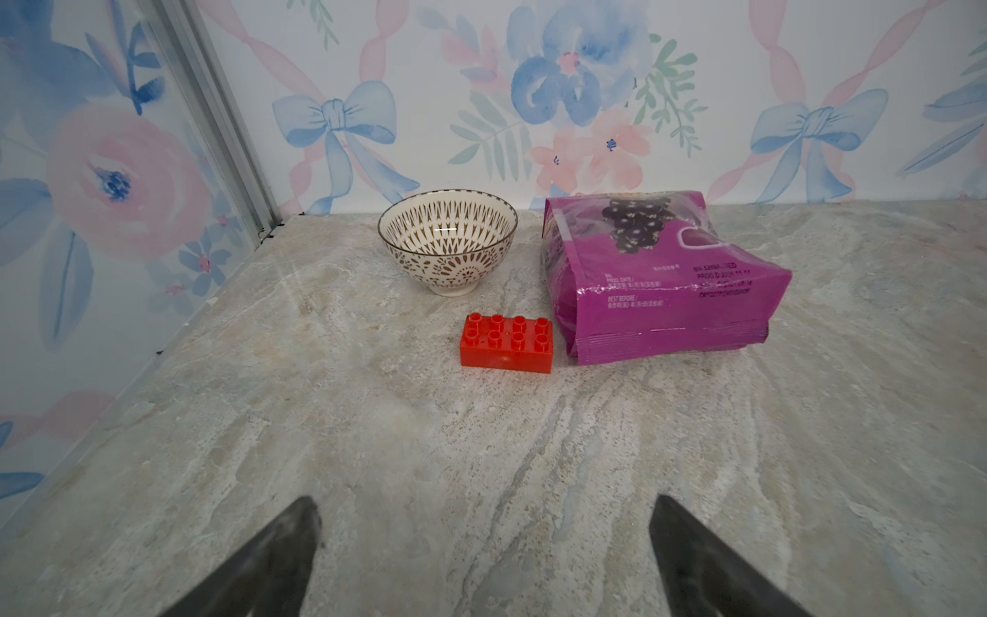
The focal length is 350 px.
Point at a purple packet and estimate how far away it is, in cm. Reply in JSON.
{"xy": [653, 288], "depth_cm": 20.7}
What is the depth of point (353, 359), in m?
0.258
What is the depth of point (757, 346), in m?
0.256
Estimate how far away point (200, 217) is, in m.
0.387
